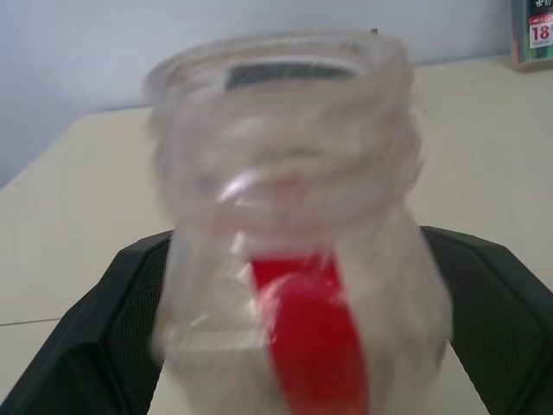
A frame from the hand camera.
Query: Along the viewing direction, how far away is the spot at (541, 316)?
Result: The camera is 5.9 centimetres from the spot at (541, 316).
Query: Checking: how far is the spot at (541, 316) from the spot at (137, 399)?
Result: Approximately 7.6 centimetres.
Query: Along the viewing direction, how far away is the spot at (137, 399)?
Result: That's 6.5 centimetres.
Query: Estimate the real-world distance between the spot at (171, 238) and the spot at (522, 20).
Result: I get 50.4 centimetres.
